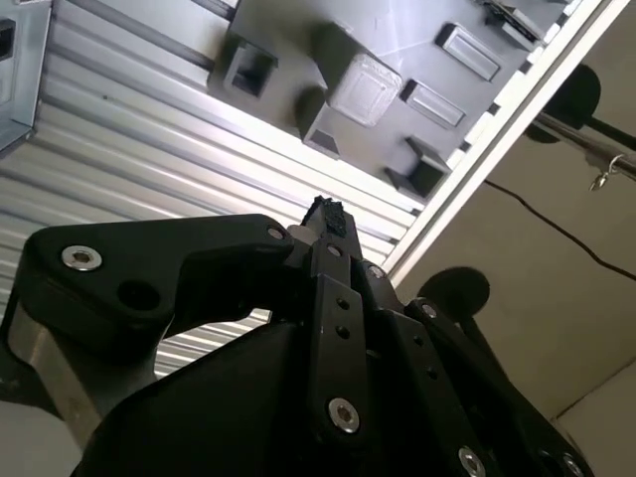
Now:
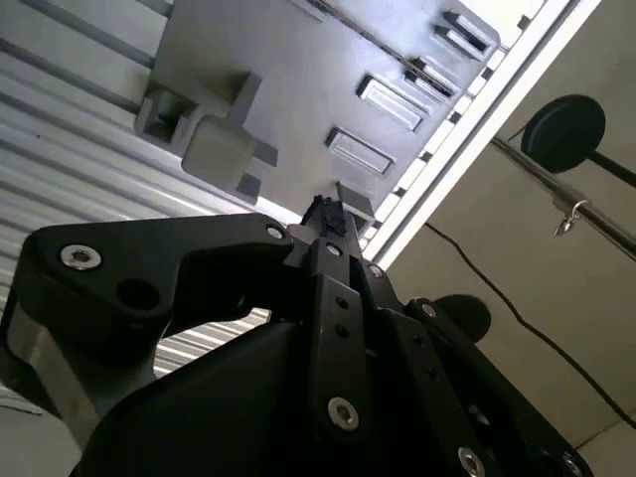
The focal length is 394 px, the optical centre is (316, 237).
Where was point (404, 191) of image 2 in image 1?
[470, 146]
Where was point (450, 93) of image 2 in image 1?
[536, 37]
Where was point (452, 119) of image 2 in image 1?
[522, 69]
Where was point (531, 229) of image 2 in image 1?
[528, 199]
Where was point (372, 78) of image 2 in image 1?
[455, 26]
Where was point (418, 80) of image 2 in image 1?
[506, 25]
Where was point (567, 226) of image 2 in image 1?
[603, 181]
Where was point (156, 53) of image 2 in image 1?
[236, 3]
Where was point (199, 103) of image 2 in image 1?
[278, 57]
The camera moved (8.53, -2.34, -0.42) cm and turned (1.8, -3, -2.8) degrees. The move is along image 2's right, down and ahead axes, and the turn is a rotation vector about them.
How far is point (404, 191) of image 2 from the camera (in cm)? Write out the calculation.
Match in image 1: (470, 146)
Lens distortion: small
Without the rotation = (470, 146) rotated by (-1.8, 3, 2.8) degrees = (497, 165)
Parallax in x = 497 - 404 = 93 px
Pixels from centre = 497 - 316 = 181 px
Depth = (focal length · move right - pixels from centre · move ahead) / parallax = (394 · 8.53 - 181 · (-0.42)) / 93 = (3360.82 - (-76.02)) / 93 = 3436.84 / 93 = 37.0 cm
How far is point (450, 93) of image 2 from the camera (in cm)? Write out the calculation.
Match in image 1: (536, 37)
Lens distortion: small
Without the rotation = (536, 37) rotated by (-1.8, 3, 2.8) degrees = (570, 58)
Parallax in x = 570 - 450 = 120 px
Pixels from centre = 570 - 316 = 254 px
Depth = (focal length · move right - pixels from centre · move ahead) / parallax = (394 · 8.53 - 254 · (-0.42)) / 120 = (3360.82 - (-106.68)) / 120 = 3467.5 / 120 = 28.9 cm
